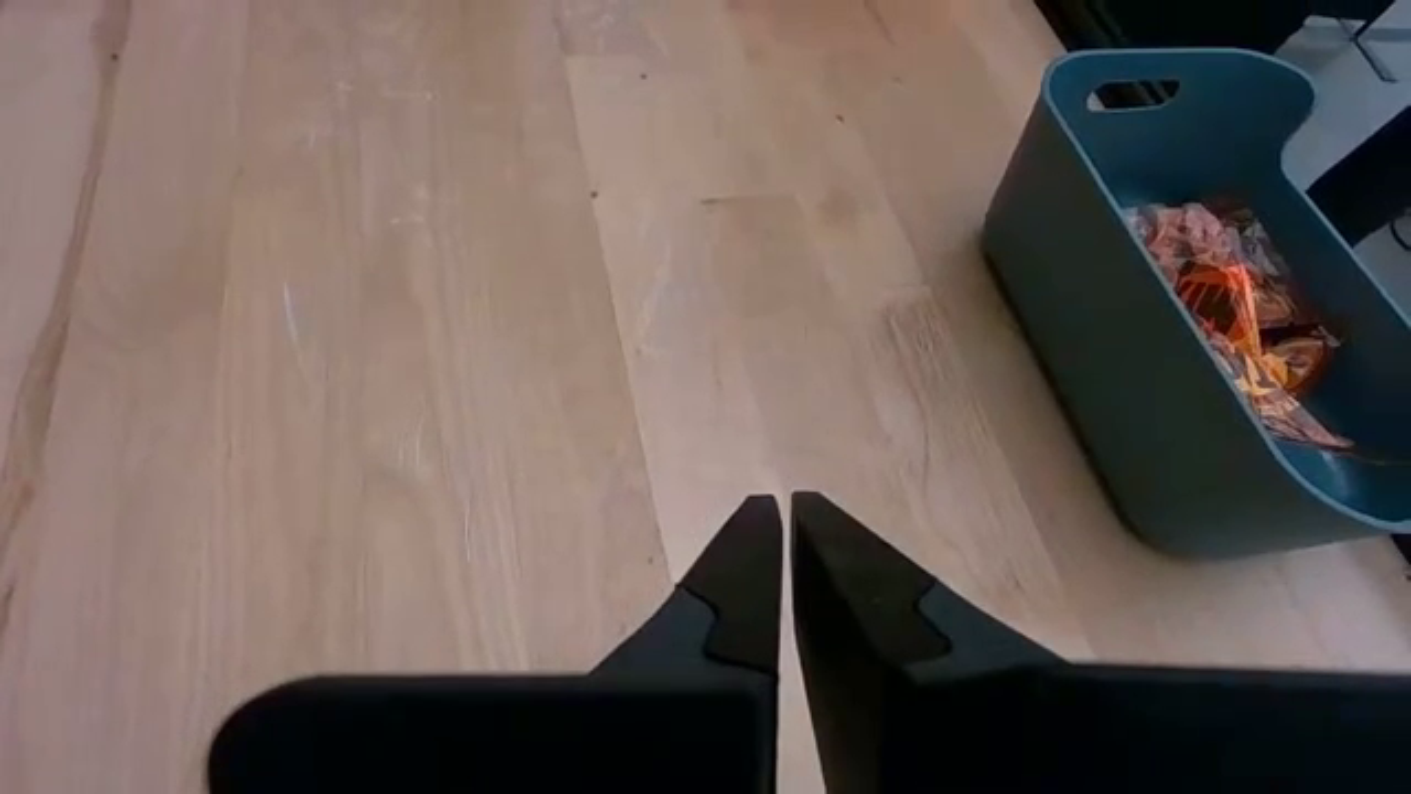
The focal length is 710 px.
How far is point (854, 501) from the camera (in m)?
0.261
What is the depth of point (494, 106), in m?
0.327
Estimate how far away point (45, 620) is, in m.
0.200
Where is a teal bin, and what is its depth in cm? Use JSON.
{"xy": [1226, 492], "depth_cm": 22.4}
